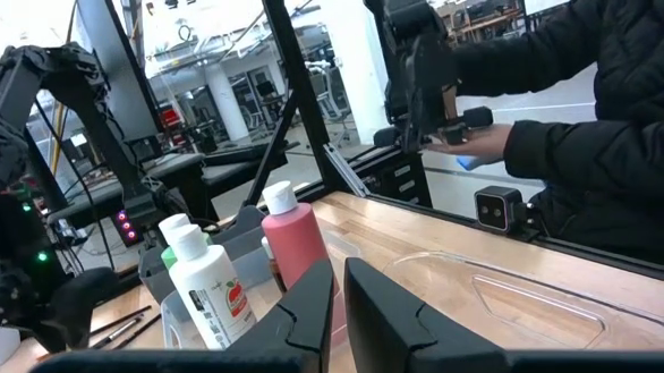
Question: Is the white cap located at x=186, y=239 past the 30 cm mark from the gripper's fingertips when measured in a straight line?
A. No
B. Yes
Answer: A

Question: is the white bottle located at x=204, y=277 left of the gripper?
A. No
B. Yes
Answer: B

